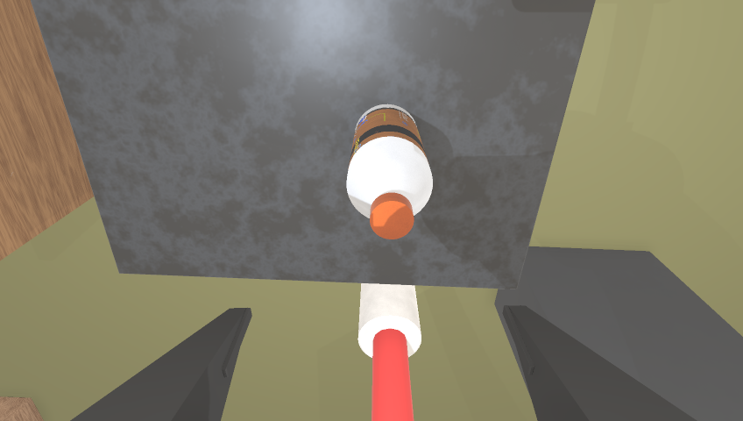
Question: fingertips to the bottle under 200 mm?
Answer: Yes.

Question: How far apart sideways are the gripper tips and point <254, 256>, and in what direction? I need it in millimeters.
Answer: left: 156

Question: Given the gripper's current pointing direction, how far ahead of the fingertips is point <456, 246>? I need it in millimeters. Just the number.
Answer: 309

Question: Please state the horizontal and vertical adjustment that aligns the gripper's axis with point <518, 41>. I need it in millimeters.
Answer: right: 142, up: 66

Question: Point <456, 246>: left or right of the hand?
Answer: right

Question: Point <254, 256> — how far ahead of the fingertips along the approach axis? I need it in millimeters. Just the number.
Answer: 311

